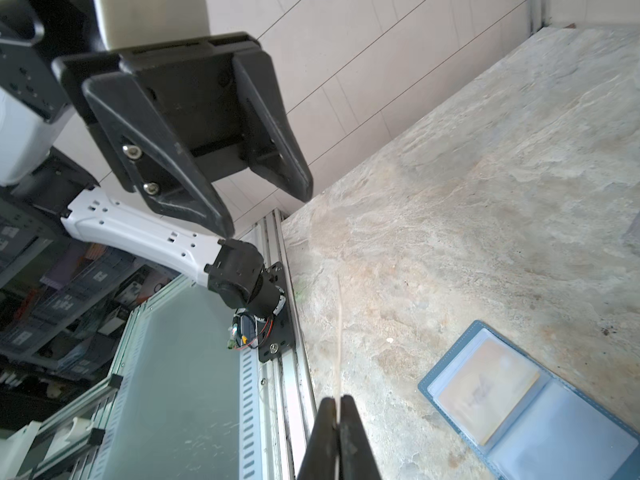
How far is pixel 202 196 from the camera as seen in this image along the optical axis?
0.382ft

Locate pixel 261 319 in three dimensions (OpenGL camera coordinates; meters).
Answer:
(-0.106, -0.138, -0.488)

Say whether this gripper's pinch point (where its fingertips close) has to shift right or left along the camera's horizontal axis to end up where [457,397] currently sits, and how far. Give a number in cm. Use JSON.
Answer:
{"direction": "right", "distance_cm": 14.1}

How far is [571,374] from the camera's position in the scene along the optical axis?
0.238 meters

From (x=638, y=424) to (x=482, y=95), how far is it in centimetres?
55.9

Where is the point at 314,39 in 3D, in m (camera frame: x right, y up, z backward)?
(-0.009, 0.382, -0.580)

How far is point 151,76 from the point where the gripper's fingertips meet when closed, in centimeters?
15.7

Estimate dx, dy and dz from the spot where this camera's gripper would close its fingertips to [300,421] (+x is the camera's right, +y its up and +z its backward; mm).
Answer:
(-29, -175, -264)

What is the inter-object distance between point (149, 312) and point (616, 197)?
1.015 m

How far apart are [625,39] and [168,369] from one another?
1013 mm

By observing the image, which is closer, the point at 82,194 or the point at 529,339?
the point at 529,339

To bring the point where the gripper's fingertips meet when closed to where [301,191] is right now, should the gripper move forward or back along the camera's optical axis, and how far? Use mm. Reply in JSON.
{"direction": "forward", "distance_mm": 53}

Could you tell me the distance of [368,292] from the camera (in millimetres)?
425

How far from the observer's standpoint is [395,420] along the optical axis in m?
0.295

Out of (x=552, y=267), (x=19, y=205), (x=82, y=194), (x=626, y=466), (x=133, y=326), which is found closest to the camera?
(x=626, y=466)

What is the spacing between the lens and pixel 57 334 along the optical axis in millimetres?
2187

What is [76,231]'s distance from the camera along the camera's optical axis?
363mm

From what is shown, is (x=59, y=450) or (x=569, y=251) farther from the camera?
(x=59, y=450)

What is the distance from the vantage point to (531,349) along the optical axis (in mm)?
266

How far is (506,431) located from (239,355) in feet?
1.354

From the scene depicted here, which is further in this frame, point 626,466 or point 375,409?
point 375,409

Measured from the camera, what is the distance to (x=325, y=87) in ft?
2.066

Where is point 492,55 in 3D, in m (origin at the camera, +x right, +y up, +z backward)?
(0.413, 0.408, -0.654)

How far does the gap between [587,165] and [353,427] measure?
0.468m

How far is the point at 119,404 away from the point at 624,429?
2.734 feet

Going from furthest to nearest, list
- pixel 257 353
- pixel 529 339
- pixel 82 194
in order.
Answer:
1. pixel 257 353
2. pixel 82 194
3. pixel 529 339

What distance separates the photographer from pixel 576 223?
0.316 meters
